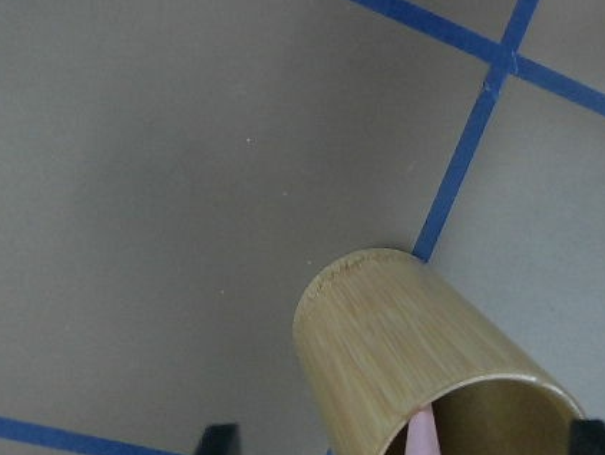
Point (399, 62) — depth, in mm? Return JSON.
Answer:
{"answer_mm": 296}
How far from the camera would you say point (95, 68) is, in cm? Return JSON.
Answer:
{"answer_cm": 27.8}
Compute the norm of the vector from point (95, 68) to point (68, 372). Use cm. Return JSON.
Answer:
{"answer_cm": 13.6}
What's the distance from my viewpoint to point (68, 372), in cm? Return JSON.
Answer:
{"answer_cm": 31.1}
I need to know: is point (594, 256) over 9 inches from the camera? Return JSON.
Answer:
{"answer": true}
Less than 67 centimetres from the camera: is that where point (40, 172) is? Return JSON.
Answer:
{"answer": true}
